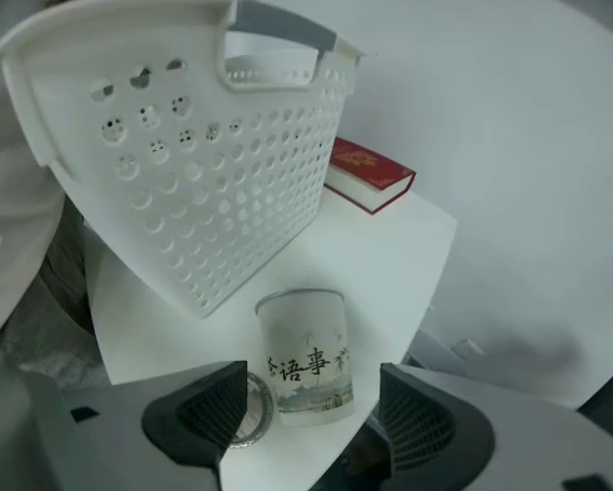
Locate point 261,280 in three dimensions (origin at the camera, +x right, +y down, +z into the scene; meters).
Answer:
(-0.050, 0.038, 0.204)

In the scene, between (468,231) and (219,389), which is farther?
(468,231)

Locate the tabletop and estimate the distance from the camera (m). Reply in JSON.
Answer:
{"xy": [382, 267], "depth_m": 0.239}

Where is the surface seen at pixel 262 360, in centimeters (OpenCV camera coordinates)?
(-4.0, 10.1, 14.6)

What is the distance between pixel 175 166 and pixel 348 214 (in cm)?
27.2

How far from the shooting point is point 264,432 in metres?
0.104

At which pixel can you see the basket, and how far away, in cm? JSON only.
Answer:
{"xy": [201, 169], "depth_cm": 9.3}

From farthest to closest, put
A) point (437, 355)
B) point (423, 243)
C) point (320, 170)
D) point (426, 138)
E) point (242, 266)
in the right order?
point (437, 355)
point (426, 138)
point (423, 243)
point (320, 170)
point (242, 266)

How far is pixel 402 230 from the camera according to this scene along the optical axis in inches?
11.99

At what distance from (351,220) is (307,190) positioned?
0.372 ft

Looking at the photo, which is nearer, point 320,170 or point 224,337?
point 224,337

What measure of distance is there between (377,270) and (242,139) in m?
0.208

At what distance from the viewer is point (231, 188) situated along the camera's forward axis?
0.119 m

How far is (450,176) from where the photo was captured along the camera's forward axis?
400 mm

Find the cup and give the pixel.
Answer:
(305, 355)

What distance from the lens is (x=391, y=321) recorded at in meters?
0.185

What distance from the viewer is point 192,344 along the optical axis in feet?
0.480

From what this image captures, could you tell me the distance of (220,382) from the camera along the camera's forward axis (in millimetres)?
59

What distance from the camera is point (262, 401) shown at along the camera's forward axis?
0.121 metres

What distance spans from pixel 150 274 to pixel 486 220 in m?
0.618
